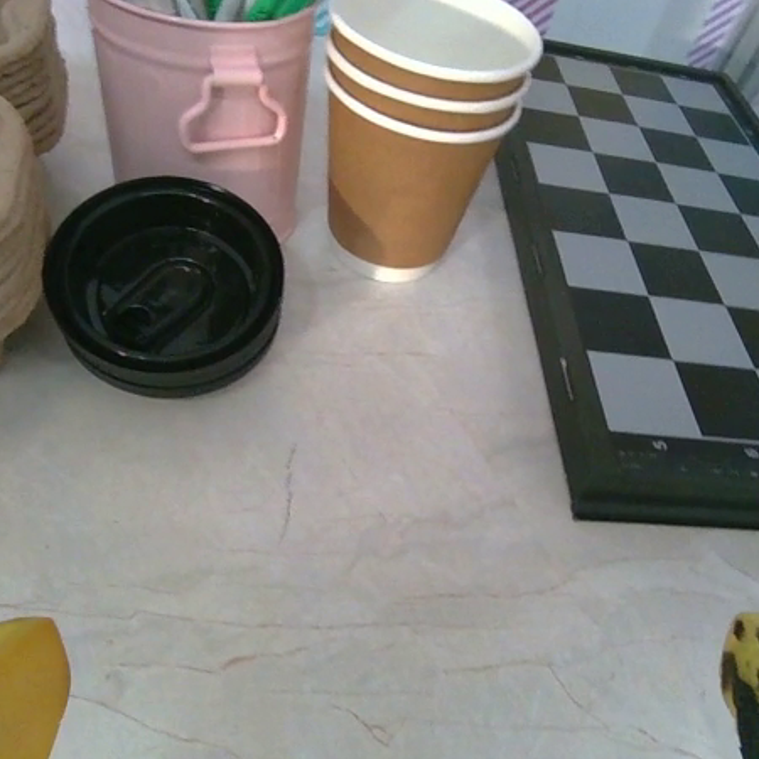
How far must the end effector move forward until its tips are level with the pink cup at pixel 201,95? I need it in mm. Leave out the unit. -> 213
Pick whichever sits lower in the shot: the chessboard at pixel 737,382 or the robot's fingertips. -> The robot's fingertips.
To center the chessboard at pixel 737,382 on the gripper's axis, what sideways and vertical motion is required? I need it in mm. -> 150 to the right; 46 down
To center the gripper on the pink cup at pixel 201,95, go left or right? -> left
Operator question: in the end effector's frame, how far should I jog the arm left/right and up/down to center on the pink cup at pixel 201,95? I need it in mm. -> 73 to the left; 66 up
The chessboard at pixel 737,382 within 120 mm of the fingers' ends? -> Nope.
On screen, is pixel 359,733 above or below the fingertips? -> Below.
